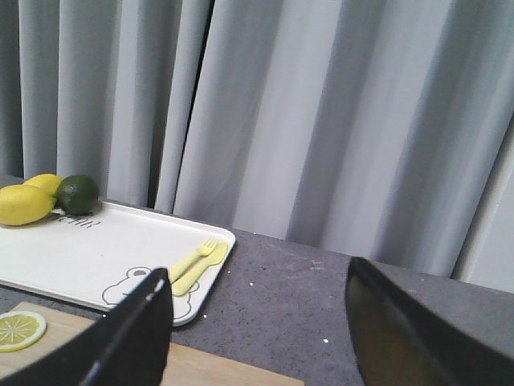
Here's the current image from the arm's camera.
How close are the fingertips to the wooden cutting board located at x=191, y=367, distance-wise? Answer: 32.6 cm, roughly.
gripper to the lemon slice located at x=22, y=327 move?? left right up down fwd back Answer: Looks like 24.2 cm left, 20.9 cm down and 23.0 cm forward.
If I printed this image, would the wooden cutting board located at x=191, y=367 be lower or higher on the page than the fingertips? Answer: The wooden cutting board located at x=191, y=367 is lower in the image.
